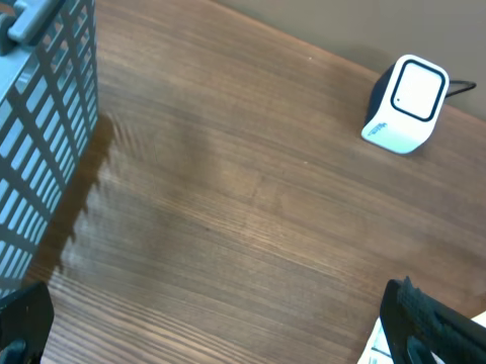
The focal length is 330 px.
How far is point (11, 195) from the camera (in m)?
0.242
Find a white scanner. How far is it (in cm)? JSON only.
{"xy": [410, 90], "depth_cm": 48.6}
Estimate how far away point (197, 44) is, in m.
0.534
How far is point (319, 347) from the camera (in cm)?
40.8
